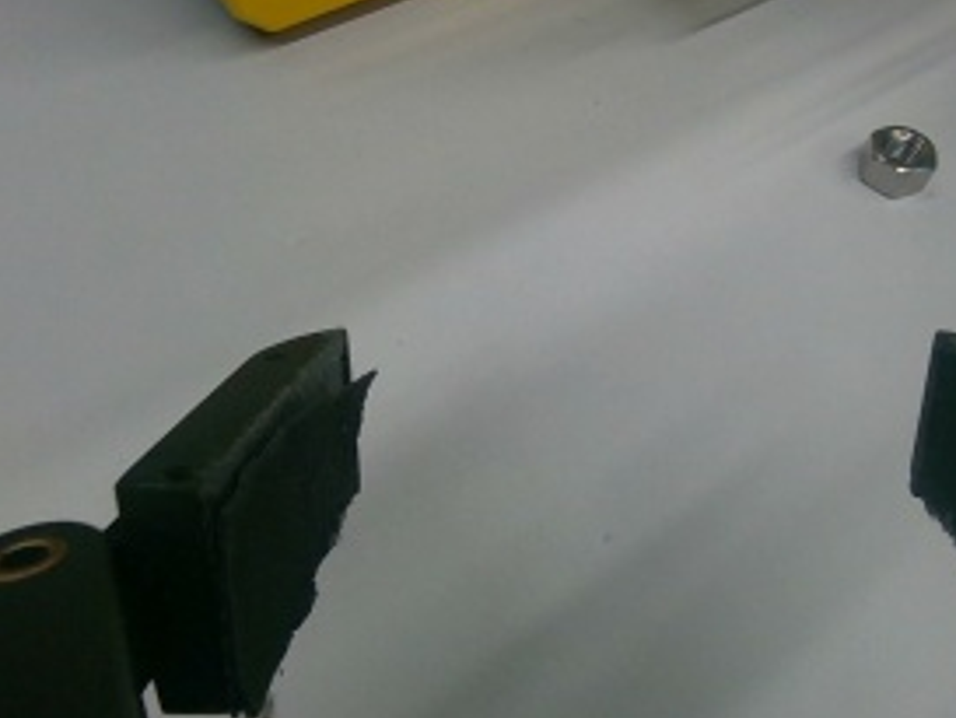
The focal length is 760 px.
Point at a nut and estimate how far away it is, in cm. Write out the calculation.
Position in the image: (898, 159)
Endpoints: (878, 191), (918, 130)
Size in the image = √((918 - 878)² + (191 - 130)²) = 73 px
Physical size ≈ 2.4 cm
Depth = focal length · physical size / size in the image = 760 · 2.4 / 73 = 25.0 cm
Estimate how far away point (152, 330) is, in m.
0.218
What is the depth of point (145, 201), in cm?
24.3
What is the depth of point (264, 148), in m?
0.256
